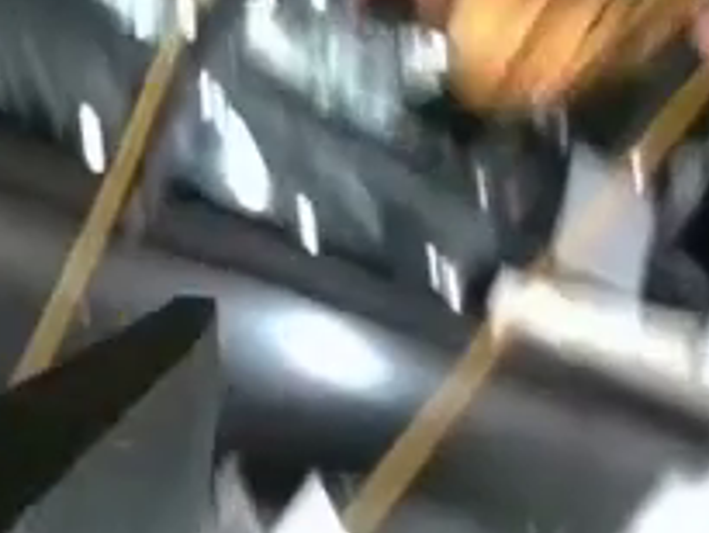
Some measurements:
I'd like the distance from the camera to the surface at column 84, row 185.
313.5cm
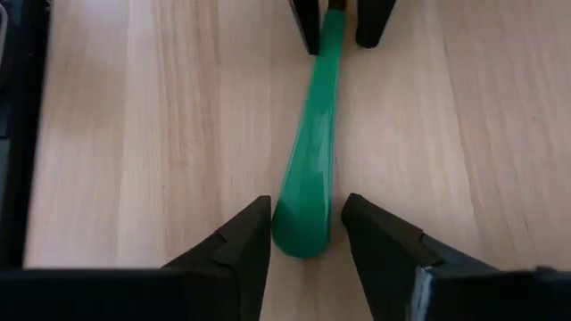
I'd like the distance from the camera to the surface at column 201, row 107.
12.8cm
